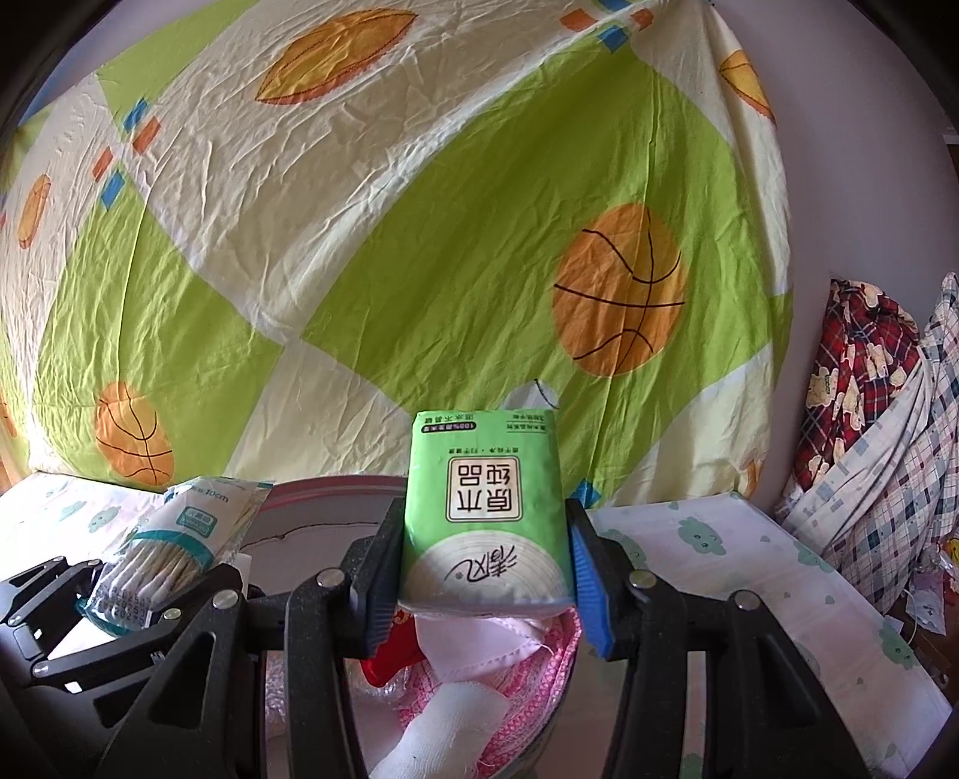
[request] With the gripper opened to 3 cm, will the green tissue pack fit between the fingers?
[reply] Nope
